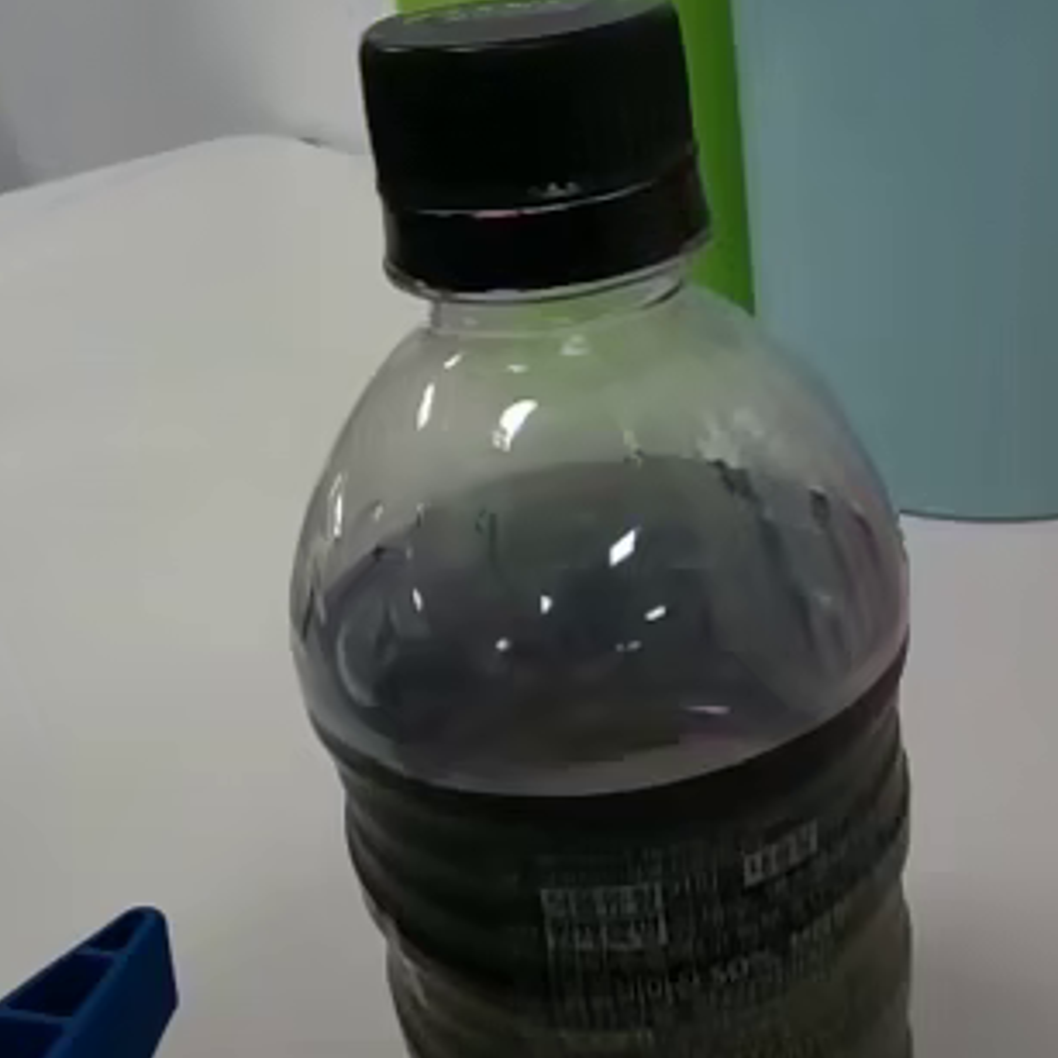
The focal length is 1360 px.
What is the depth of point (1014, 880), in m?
0.278
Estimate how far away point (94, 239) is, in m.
0.761
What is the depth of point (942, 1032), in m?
0.246
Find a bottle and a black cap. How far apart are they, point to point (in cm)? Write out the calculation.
Bottle: at (601, 659), depth ≈ 12.5 cm
Black cap: at (560, 139), depth ≈ 11.6 cm
Difference in the image plane ≈ 4.5 cm
Depth difference = 12.5 - 11.6 = 0.9 cm
Straight-line distance = sqrt(difference in the image plane^2 + depth difference^2) = sqrt(4.5^2 + 0.9^2) = 4.6 cm
